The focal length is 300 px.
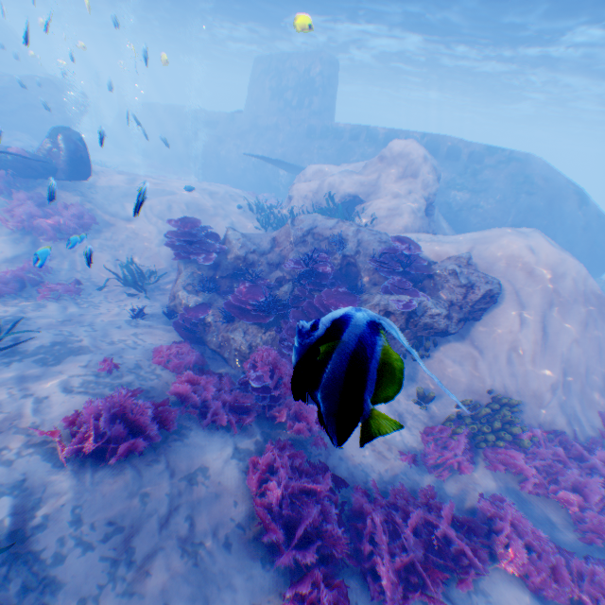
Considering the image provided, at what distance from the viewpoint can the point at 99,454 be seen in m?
4.50

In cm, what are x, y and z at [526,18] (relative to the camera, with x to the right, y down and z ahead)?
(1199, -1523, 1622)

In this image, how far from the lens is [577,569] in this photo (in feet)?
16.0

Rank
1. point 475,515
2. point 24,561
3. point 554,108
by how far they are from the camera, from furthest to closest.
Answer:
point 554,108 → point 475,515 → point 24,561

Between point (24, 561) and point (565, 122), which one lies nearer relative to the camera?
point (24, 561)

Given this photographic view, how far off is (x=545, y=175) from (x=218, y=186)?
708 inches

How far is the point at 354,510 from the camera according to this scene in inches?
202

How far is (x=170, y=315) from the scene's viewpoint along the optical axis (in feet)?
30.2

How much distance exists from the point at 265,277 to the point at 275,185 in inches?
699

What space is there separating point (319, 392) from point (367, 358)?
0.91 feet

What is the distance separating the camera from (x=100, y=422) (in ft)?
14.1

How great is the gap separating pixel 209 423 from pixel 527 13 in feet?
79.0

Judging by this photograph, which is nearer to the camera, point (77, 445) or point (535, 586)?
point (77, 445)

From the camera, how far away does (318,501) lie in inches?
189

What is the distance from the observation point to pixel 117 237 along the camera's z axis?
11656 mm

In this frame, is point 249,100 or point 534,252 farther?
point 249,100

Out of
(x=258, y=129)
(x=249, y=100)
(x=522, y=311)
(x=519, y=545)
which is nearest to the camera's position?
(x=519, y=545)

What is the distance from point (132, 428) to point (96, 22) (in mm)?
51458

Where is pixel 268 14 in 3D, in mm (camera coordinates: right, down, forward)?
(-2524, -21648, 22750)

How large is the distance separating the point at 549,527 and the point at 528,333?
419cm

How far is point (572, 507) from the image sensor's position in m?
5.91

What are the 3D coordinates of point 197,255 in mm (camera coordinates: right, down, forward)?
(-3081, -1368, 8844)

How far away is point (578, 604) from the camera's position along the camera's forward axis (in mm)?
4766
